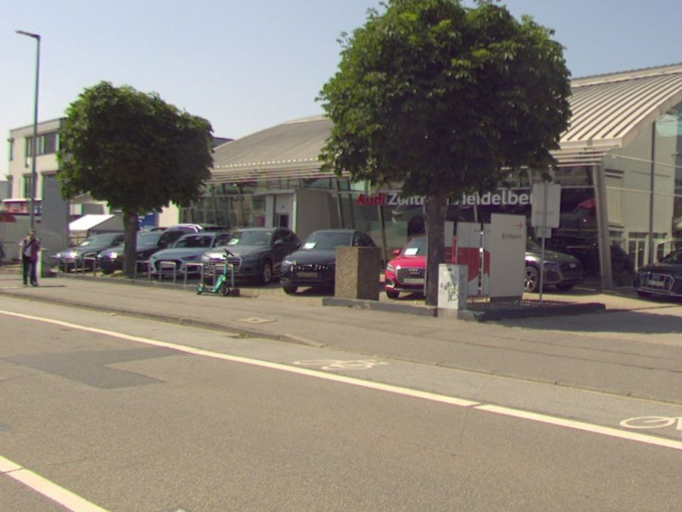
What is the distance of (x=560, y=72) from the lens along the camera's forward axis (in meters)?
15.2

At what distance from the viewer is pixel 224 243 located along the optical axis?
23.9 metres

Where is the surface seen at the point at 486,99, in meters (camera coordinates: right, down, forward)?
(2.82, -2.95, 14.34)

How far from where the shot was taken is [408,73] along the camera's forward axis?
46.1 feet

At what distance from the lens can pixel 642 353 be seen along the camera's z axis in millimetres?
10311

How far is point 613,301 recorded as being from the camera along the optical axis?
62.7 feet

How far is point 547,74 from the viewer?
14531 mm

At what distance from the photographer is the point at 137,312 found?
17.7 meters

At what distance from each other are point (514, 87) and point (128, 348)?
878cm

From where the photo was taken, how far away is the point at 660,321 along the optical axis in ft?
48.4

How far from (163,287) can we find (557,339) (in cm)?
1449

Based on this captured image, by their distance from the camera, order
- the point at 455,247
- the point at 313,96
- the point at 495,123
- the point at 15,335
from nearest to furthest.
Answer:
1. the point at 15,335
2. the point at 495,123
3. the point at 313,96
4. the point at 455,247

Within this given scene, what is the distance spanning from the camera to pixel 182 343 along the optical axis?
12577 mm

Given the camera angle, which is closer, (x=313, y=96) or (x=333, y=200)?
(x=313, y=96)

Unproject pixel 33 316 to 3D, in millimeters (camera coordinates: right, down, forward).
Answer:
(-6168, 1172, 16933)

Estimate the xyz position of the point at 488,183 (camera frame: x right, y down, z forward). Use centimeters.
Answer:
(330, -157, 1668)

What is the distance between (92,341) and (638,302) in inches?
528

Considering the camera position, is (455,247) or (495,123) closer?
(495,123)

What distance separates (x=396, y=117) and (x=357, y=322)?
384cm

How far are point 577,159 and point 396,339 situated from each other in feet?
33.6

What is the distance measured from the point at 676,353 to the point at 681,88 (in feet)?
49.3

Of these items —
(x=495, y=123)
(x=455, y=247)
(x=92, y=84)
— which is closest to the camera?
(x=495, y=123)

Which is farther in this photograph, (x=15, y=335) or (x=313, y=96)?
(x=313, y=96)
